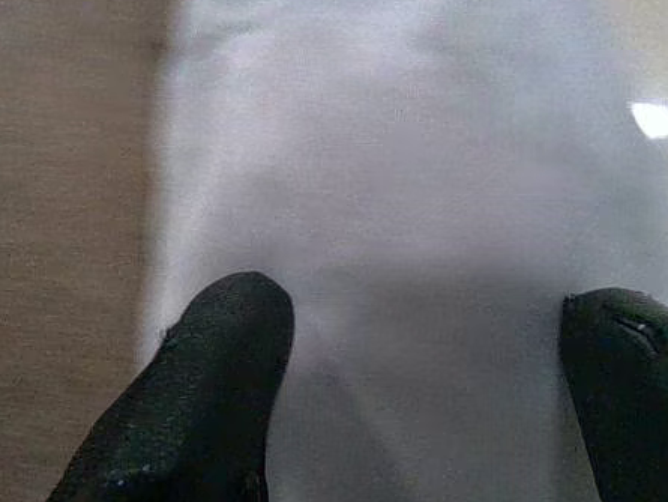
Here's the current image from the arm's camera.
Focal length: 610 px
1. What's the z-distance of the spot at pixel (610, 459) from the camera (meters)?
0.079 m
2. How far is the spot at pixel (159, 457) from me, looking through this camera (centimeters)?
6.1 cm
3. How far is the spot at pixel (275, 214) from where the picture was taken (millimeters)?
111 mm
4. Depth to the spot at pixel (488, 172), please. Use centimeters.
11.1 cm
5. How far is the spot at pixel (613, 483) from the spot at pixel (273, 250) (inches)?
2.5 in
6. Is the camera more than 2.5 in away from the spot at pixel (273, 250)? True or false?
true
